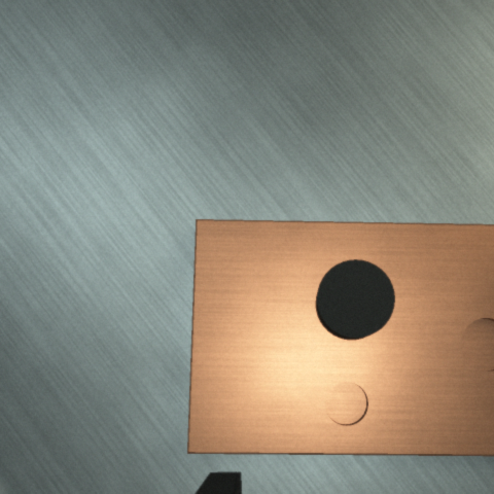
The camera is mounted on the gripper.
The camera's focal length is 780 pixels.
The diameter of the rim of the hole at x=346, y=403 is 0.4 in.
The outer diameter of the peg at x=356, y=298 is 0.7 in.
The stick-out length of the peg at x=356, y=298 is 0.7 in.
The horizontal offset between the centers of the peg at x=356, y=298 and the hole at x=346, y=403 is 1.0 in.
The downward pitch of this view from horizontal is 81°.
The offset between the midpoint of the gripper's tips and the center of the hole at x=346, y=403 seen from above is 0.4 in.
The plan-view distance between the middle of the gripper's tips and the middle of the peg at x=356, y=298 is 1.3 in.
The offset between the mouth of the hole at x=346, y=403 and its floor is 0.2 in.
